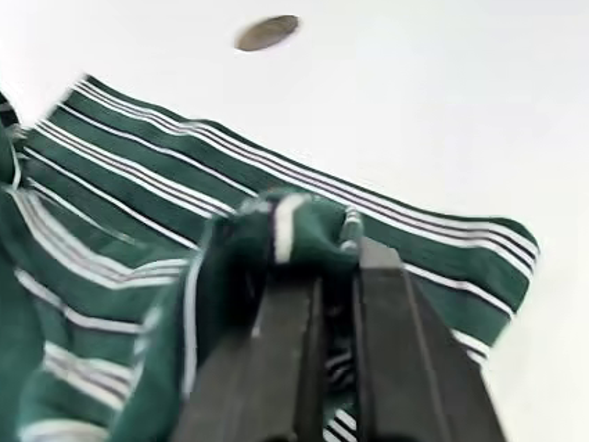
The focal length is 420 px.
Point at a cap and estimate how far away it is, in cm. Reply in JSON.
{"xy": [268, 33], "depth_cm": 33.2}
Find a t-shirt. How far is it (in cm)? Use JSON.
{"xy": [79, 240], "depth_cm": 20.0}
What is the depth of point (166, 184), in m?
0.23
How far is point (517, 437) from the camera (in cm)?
12.4
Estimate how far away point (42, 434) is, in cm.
12.7
